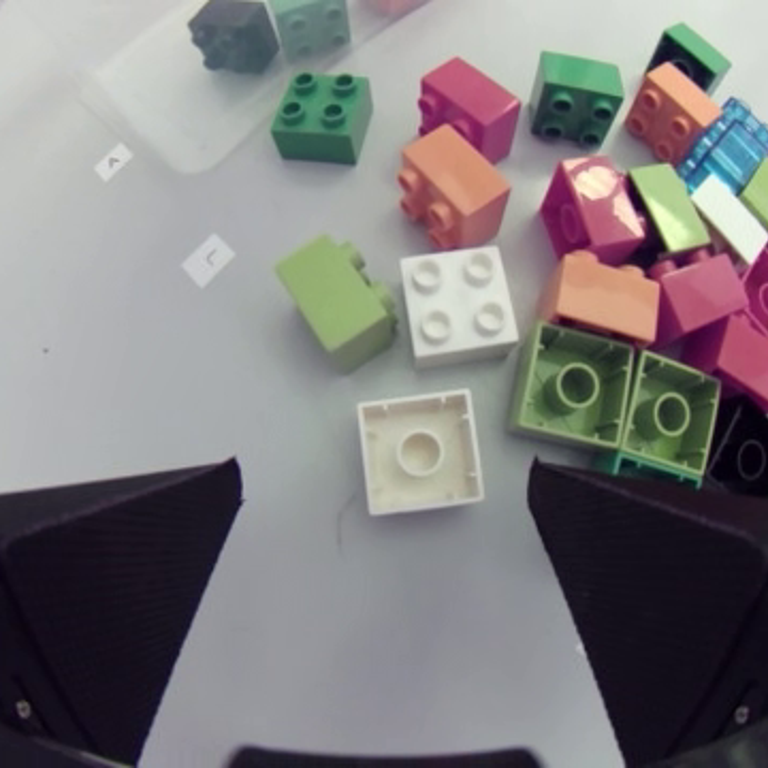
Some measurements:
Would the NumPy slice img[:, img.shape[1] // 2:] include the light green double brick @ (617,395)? yes
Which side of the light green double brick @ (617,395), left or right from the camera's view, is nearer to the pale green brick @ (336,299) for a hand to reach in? left
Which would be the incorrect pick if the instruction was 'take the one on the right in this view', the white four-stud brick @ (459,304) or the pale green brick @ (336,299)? the pale green brick
